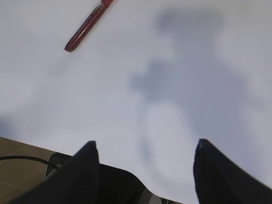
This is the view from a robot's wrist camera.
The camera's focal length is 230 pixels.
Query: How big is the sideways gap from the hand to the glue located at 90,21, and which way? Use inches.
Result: 3.2 inches left.
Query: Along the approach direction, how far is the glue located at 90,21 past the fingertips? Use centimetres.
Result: 29.7 centimetres.
